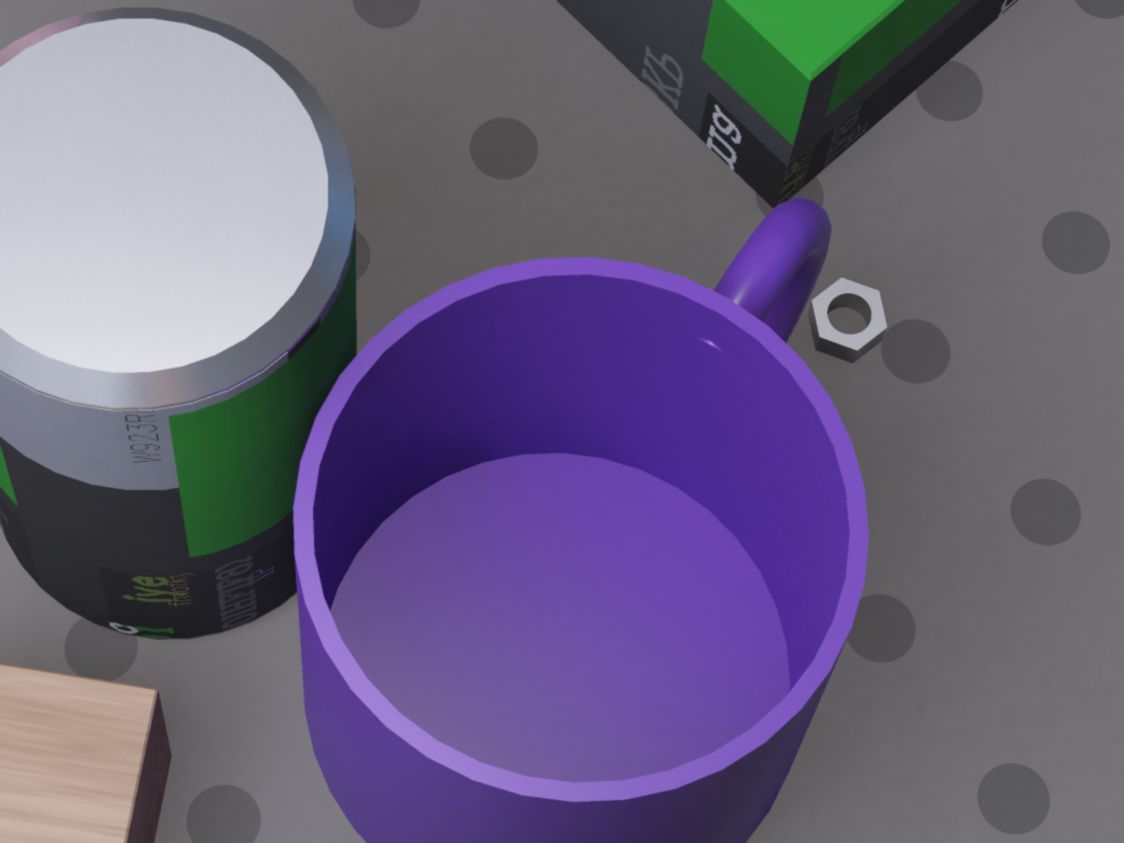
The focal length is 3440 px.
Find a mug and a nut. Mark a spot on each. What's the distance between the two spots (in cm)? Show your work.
Mug: at (579, 553), depth ≈ 61.9 cm
Nut: at (856, 302), depth ≈ 64.0 cm
Difference across the image ≈ 6.9 cm
Depth difference = 64.0 − 61.9 = 2.1 cm
Distance = √(difference across the image² + depth difference²) = √(6.9² + 2.1²) = 7.2 cm
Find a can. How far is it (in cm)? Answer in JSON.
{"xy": [165, 314], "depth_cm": 50.5}
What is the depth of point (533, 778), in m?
0.52
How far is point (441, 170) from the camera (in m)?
0.65
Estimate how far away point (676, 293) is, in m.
0.55
